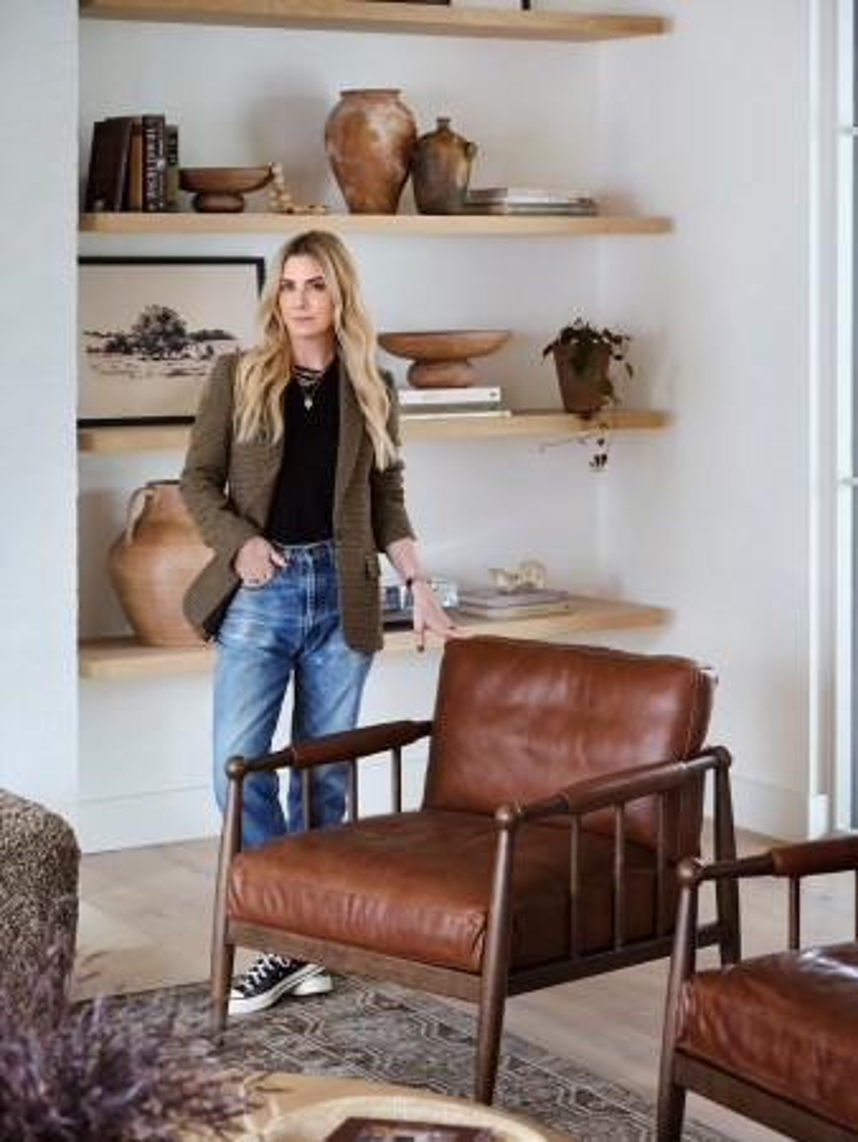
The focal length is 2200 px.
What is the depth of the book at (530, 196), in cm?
608.2
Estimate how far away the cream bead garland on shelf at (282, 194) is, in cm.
571.5
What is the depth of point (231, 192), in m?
5.660
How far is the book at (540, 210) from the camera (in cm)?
611.9
